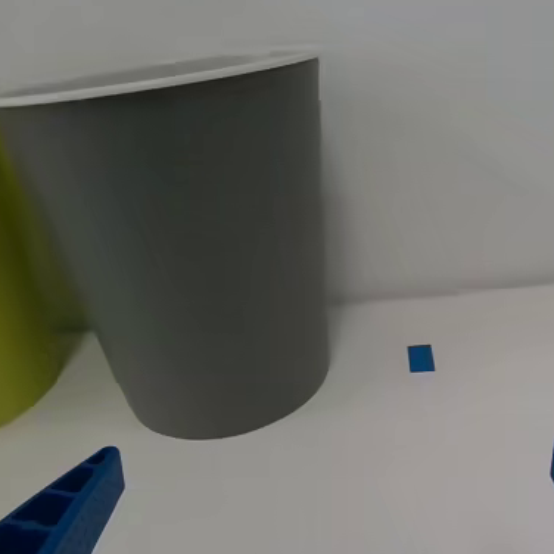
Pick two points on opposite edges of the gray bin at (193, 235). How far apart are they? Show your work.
True size ≈ 28.2 cm
Edge pixels: (150, 69), (202, 437)
Size in pixels = √((202 - 150)² + (437 - 69)²) = 372 px
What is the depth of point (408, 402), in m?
0.399
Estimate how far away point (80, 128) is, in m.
0.277
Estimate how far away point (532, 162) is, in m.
0.492
